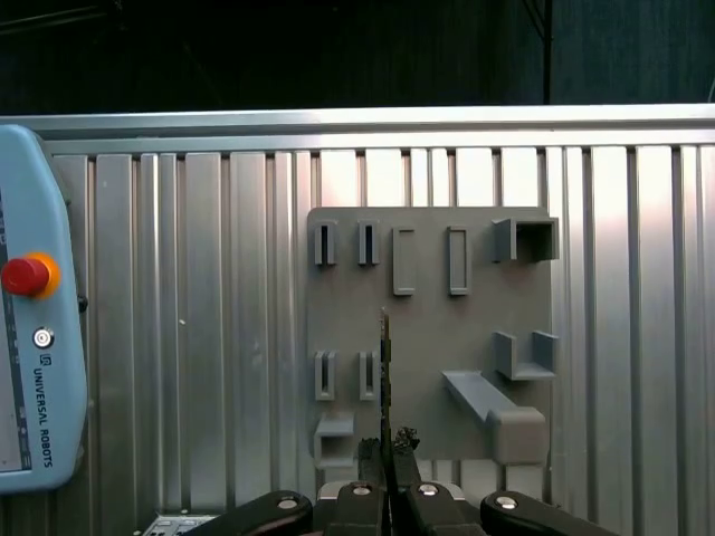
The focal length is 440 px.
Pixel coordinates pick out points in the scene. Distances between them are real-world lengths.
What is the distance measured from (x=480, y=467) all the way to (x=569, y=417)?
0.291ft

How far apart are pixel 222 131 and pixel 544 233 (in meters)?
0.287

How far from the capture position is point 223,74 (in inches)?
47.45

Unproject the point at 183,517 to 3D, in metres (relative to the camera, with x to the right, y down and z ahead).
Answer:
(-0.145, 0.205, 0.368)

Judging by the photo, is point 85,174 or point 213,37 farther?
point 213,37

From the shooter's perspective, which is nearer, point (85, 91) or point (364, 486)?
point (364, 486)

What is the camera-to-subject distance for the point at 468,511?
0.335 feet

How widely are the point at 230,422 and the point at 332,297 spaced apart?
0.464 ft

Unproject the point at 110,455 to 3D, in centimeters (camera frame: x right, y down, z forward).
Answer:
(-21.7, 16.0, 38.6)

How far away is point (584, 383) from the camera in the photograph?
15.12 inches

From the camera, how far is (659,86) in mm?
1224

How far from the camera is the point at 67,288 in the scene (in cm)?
34.8

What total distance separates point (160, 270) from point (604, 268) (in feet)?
1.275

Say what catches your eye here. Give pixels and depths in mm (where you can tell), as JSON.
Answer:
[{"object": "teach pendant", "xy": [32, 334], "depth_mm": 345}, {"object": "ram", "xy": [384, 357]}, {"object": "plate", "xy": [429, 324], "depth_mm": 378}]

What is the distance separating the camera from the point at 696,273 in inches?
15.13

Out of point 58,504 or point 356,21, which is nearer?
point 58,504

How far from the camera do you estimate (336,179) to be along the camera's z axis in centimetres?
38.5

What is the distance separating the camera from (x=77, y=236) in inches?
15.04
